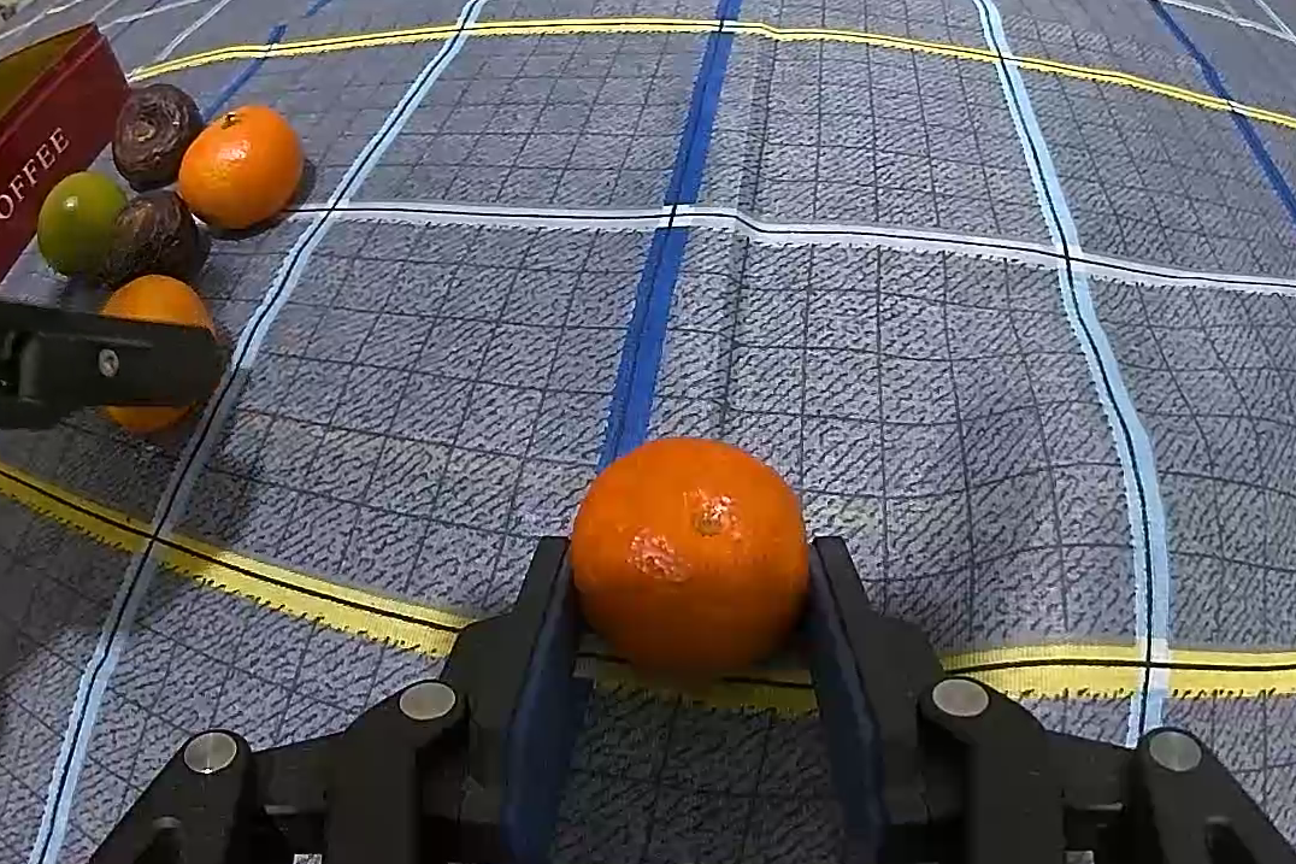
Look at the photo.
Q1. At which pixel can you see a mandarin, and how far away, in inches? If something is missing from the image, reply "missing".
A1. (690, 553), 4 inches

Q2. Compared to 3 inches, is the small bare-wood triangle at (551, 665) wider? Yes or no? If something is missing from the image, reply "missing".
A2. missing

